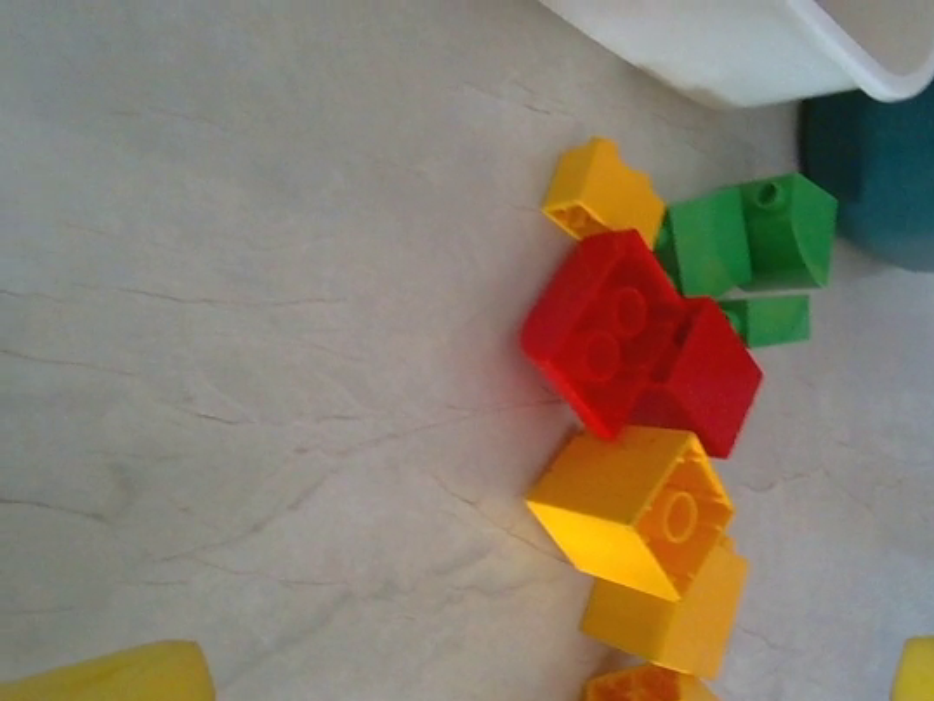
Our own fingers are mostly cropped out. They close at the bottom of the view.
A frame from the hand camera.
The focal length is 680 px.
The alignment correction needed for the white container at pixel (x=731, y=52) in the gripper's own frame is 0.048 m to the right and 0.081 m up.
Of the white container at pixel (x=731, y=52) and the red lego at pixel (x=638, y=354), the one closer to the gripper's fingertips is the red lego.
